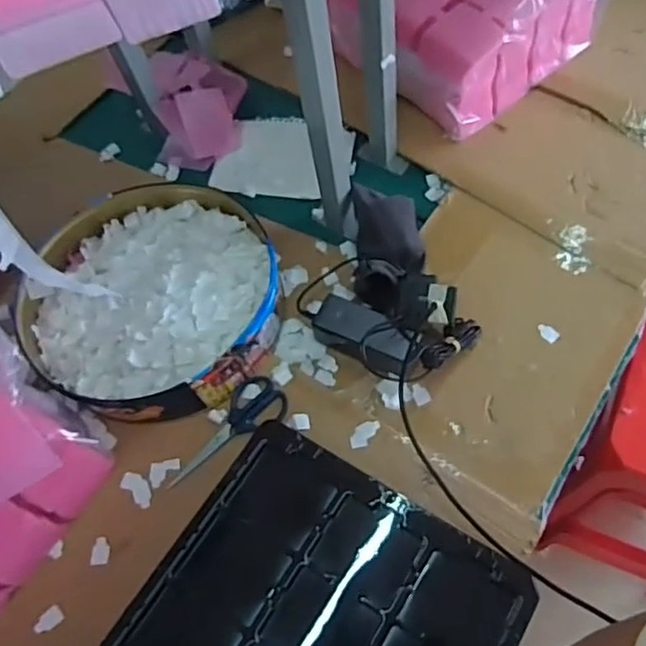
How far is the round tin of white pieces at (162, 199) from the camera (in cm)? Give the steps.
Edges: (11, 306), (279, 306)
True span ≈ 33.2 cm
Span in pixels = 279 - 11 = 268 px
Focal length ≈ 620 px
Distance = focal length * true span / span in pixels = 620 * 33.2 / 268 = 76.8 cm
